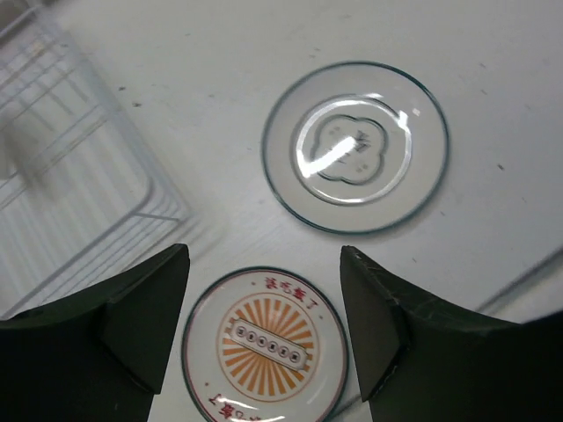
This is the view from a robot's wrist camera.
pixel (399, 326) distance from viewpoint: 3.0 inches.
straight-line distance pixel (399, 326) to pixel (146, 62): 20.1 inches.
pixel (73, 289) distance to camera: 17.1 inches.
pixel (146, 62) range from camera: 18.8 inches.
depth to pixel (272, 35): 17.5 inches.
